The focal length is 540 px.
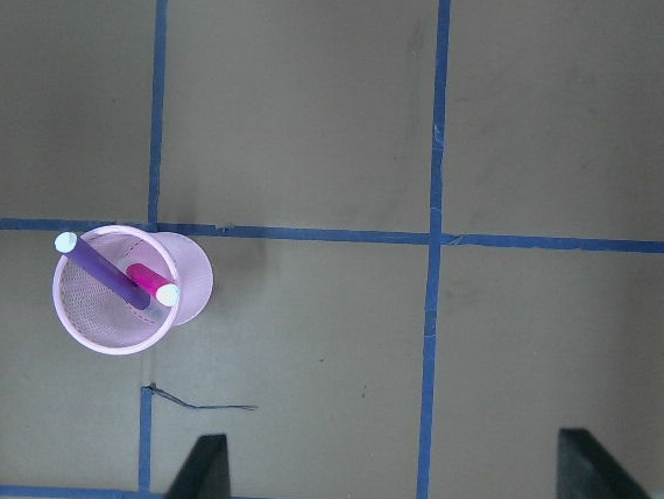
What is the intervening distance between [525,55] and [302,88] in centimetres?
19.3

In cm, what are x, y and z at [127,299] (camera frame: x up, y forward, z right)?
(-3.5, 38.6, -14.4)

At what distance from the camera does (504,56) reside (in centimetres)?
45.7

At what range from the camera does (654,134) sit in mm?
453

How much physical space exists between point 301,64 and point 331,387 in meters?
0.28

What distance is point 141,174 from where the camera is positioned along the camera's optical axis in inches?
18.74

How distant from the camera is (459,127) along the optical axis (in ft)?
1.51

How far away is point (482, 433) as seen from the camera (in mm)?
471

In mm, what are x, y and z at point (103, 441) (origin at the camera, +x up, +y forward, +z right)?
(-171, 487, -204)

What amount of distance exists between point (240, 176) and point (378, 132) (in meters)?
0.12

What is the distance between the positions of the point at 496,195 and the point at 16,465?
1.604 feet

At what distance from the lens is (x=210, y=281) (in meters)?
0.47

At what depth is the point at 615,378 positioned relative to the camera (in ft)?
1.52

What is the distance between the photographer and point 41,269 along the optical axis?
1.587 ft

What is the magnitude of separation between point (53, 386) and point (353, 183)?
321mm

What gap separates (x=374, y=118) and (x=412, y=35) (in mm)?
77

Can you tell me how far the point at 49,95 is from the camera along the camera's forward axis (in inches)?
18.77

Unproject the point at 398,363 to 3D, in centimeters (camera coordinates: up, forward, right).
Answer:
(-9.9, 47.2, 5.9)
